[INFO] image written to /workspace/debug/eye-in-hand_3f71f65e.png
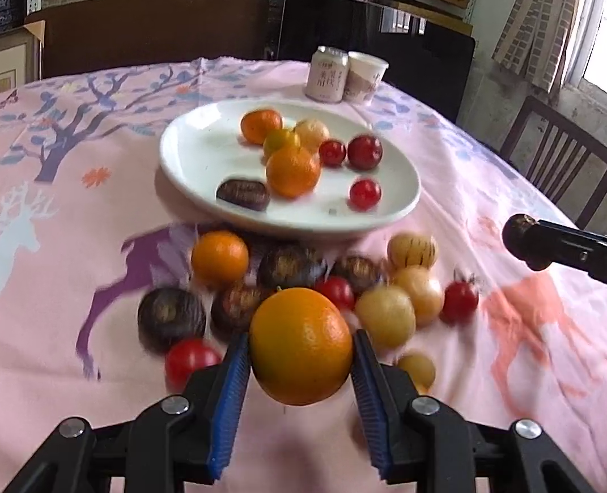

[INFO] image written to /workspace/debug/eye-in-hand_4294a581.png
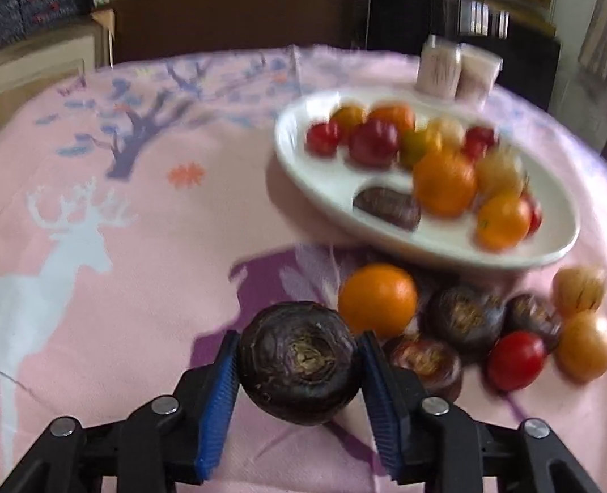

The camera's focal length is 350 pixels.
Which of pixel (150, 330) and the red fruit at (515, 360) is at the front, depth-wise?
red fruit at (515, 360)

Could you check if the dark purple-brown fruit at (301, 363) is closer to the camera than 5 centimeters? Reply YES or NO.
NO

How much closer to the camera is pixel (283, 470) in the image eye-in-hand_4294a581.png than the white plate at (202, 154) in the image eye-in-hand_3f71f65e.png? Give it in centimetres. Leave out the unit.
21.8

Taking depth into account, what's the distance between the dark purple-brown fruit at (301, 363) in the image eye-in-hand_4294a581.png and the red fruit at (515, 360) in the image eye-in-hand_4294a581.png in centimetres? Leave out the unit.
10.4

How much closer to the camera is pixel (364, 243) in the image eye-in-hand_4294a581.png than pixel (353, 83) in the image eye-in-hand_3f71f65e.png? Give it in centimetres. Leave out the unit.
34.5

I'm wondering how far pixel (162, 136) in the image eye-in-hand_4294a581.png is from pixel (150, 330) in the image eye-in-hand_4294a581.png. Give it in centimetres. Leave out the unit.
22.0

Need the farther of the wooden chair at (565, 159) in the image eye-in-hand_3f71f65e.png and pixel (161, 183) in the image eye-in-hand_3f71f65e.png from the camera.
wooden chair at (565, 159) in the image eye-in-hand_3f71f65e.png

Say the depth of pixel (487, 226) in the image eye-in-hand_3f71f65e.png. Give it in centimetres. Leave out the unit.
35.6

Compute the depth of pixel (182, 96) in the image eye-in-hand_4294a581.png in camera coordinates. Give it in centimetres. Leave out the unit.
39.4

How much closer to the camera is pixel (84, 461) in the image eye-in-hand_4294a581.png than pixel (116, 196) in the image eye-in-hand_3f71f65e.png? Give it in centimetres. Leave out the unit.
21.9

